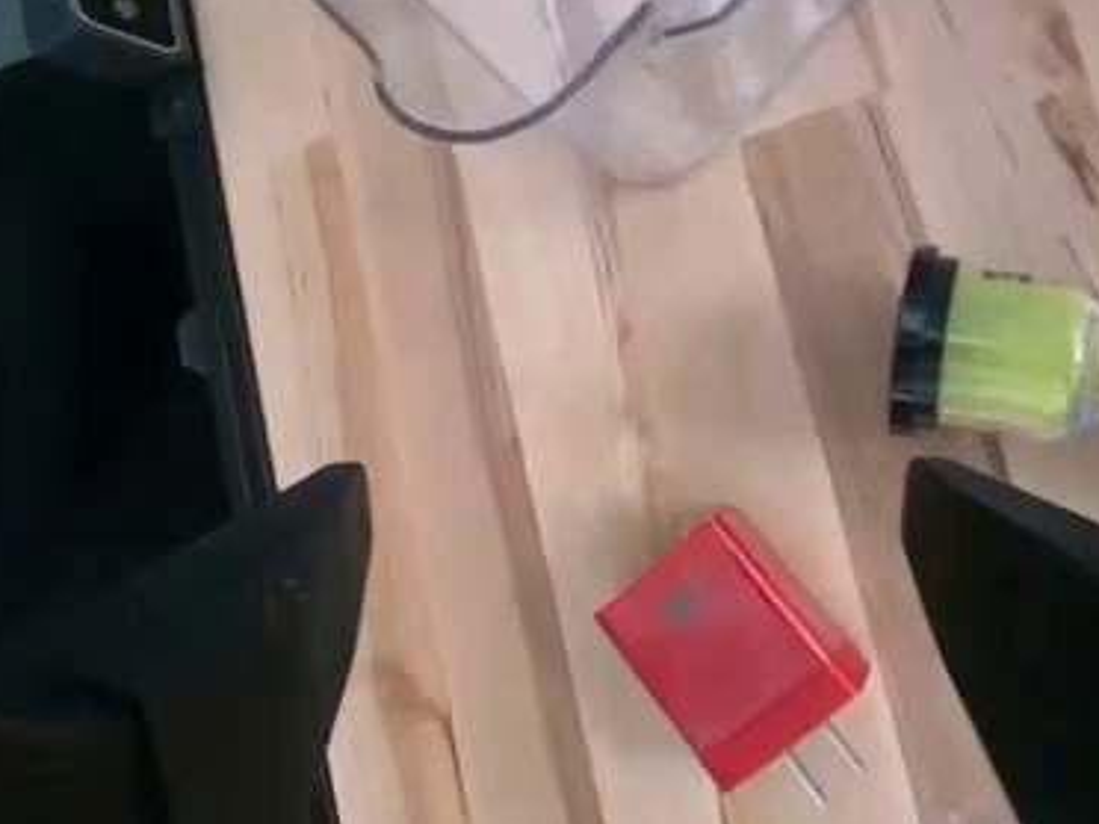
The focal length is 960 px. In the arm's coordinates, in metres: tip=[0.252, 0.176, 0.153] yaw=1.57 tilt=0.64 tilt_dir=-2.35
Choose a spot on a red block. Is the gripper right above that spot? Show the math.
Red block: at (740, 654)
Where the gripper would land: (890, 445)
Error right in the picture ≈ -0.031 m
Error up in the picture ≈ -0.051 m
Picture right, in the arm's axes = (cos(yaw), sin(yaw)) = (cos(1.57), sin(1.57)) = (0.001, 1.000)
Picture up, in the arm's axes = (-sin(yaw), cos(yaw)) = (-1.000, 0.001)
Move = error right × picture right + error up × picture up = -0.031 × (0.001, 1.000) + (-0.051) × (-1.000, 0.001) = (0.051, -0.031) m
Goal = tip + move = (0.252, 0.176) + (0.051, -0.031) = (0.303, 0.145) m
Distance to move = √(0.051² + (-0.031)²) = 0.060 m
Lined up (within 0.02 m)? 0.060 ≥ 0.02, so no
